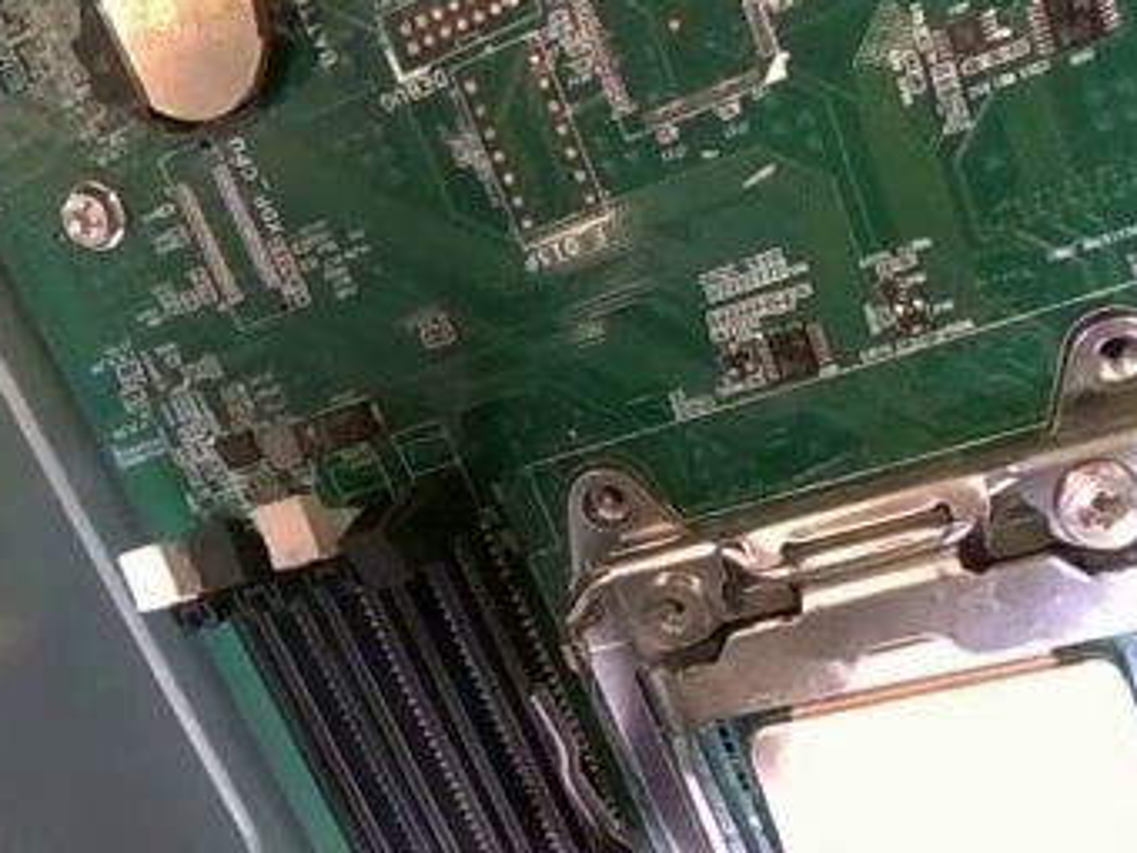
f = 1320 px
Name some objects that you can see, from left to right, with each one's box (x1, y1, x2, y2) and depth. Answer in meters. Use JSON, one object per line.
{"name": "silver screw", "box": [60, 181, 127, 251], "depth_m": 0.158}
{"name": "silver screw", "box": [642, 572, 709, 646], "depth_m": 0.151}

